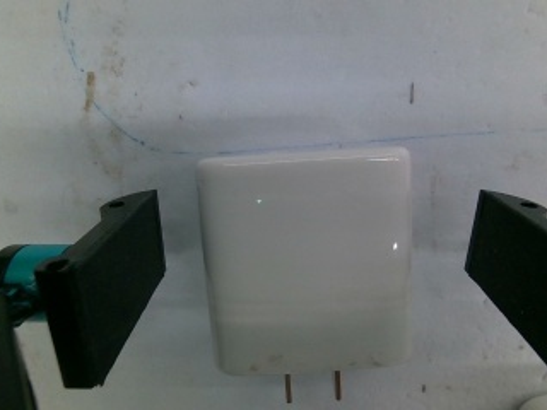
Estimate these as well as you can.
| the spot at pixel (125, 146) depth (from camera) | 0.101 m |
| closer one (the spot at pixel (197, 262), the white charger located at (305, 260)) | The white charger located at (305, 260) |
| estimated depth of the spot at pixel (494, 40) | 0.096 m |
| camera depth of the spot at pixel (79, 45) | 0.097 m |
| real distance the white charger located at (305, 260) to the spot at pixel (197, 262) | 0.040 m |
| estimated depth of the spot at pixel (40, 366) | 0.102 m |
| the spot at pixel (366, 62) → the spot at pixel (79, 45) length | 0.075 m |
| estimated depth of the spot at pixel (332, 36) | 0.096 m |
